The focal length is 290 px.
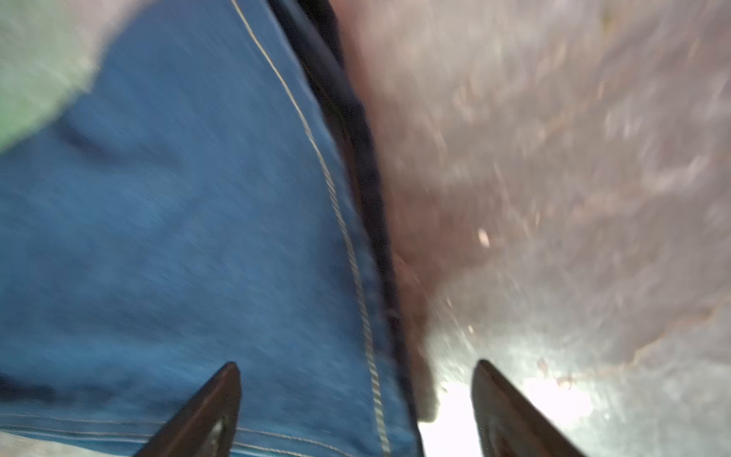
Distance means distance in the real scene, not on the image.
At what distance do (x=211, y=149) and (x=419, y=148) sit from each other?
0.351 feet

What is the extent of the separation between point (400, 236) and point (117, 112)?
0.188 meters

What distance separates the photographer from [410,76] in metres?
0.146

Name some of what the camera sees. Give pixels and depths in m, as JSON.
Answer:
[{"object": "denim skirt", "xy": [168, 230], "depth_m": 0.153}]

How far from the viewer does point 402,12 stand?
0.481ft

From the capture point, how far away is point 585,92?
12.6 centimetres

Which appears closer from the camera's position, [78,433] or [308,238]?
[308,238]

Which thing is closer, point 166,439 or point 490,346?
point 166,439

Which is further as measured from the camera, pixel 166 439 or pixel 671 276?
pixel 671 276

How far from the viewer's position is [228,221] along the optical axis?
145mm

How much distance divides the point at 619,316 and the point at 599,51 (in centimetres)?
10.3

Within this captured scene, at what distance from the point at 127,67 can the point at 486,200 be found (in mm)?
223

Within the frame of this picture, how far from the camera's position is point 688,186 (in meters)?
0.118

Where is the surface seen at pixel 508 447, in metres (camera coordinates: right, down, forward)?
(0.038, 0.054, 0.082)

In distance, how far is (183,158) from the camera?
150mm

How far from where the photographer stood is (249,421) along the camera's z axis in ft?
0.487

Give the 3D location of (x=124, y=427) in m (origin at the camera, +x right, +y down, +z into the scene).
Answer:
(-0.141, 0.108, 0.168)

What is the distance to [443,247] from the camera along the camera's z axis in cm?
14.3
